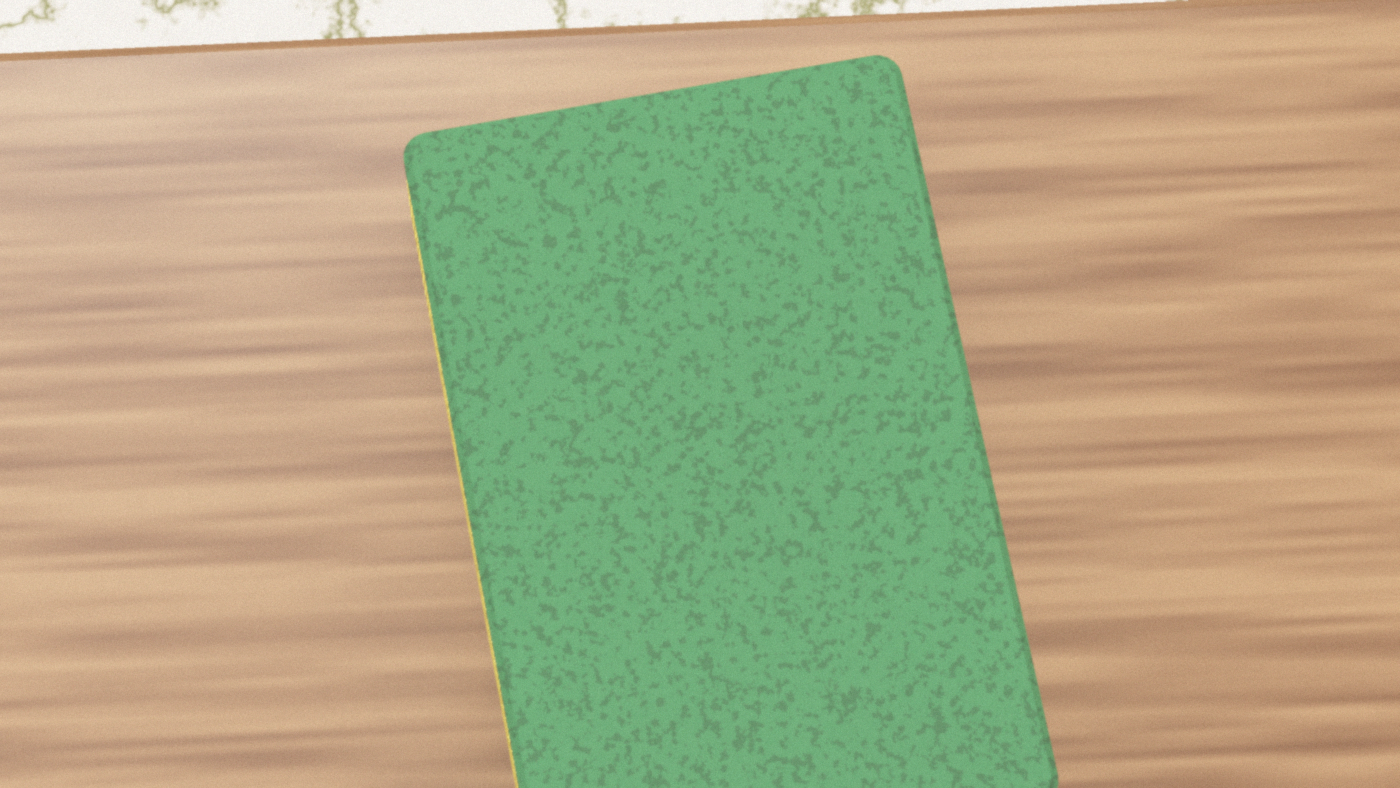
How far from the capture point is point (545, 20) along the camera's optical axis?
1463 mm

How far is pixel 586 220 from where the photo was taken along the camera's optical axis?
0.508 metres

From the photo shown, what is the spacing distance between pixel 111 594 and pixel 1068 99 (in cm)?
13.9

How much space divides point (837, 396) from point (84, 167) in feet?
0.346

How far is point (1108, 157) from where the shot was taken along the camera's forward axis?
538mm

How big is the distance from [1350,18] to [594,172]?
10.6 centimetres

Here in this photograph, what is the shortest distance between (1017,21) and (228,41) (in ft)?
3.087

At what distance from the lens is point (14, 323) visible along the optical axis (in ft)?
1.733

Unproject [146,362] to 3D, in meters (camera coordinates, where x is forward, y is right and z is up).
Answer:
(0.527, -0.070, 0.004)

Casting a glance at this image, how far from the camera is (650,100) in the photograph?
51.3 centimetres

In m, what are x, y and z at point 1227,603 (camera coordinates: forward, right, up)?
(0.520, 0.066, -0.026)

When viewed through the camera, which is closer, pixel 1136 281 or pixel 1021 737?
pixel 1021 737

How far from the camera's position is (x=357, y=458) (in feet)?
1.718

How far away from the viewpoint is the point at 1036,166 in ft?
1.763

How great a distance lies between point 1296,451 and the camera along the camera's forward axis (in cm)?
52.7

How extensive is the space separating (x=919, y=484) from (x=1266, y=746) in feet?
0.187

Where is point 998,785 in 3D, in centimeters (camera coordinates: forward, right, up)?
(48.8, 3.5, -4.6)

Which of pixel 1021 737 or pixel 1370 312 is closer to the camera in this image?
pixel 1021 737

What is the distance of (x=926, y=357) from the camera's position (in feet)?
1.654

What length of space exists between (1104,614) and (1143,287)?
4.4 centimetres
